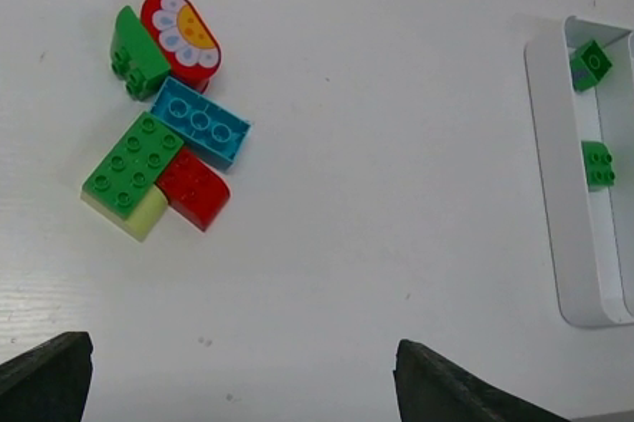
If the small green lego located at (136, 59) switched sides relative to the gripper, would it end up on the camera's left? No
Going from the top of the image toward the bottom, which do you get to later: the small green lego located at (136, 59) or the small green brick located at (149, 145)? The small green brick
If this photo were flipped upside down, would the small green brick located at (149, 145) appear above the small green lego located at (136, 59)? Yes
